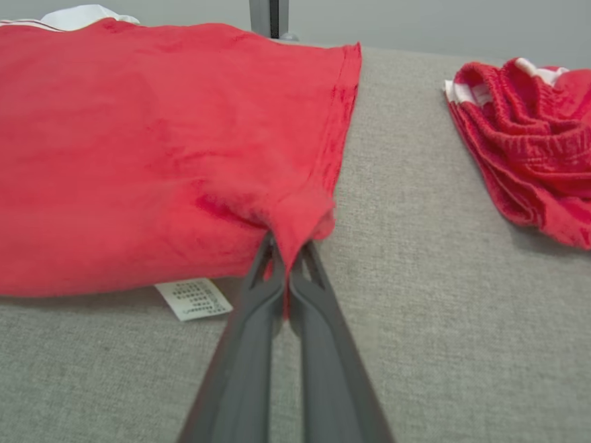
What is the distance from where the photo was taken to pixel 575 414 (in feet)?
0.432

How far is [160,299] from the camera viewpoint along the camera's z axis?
0.153 m

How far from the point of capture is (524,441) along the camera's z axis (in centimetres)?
12.6

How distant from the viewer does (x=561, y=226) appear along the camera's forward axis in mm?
159

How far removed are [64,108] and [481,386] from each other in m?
0.301

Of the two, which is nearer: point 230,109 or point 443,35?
point 230,109

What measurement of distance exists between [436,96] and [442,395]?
0.227 metres

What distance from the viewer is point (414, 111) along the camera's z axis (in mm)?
252

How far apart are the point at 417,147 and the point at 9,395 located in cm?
25.4

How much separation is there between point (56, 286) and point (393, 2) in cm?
62.9

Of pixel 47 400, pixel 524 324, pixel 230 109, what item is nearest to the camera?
pixel 47 400

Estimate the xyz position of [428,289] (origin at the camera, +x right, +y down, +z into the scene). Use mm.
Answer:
(65, 33, 160)

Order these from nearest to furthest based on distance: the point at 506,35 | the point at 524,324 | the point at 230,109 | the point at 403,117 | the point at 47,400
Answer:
the point at 47,400 < the point at 524,324 < the point at 230,109 < the point at 403,117 < the point at 506,35

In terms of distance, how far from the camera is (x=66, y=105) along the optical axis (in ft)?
0.759

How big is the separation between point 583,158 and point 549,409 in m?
0.124

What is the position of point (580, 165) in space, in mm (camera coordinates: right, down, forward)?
(149, -29, 170)

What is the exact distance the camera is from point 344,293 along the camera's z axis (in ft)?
0.517

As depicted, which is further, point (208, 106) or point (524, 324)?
point (208, 106)

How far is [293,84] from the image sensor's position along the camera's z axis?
0.852 feet

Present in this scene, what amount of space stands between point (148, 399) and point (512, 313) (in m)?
0.167

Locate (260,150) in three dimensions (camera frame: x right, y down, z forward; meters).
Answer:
(-0.021, -0.043, 0.195)

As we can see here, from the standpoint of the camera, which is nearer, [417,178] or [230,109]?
[417,178]

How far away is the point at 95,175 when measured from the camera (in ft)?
0.628
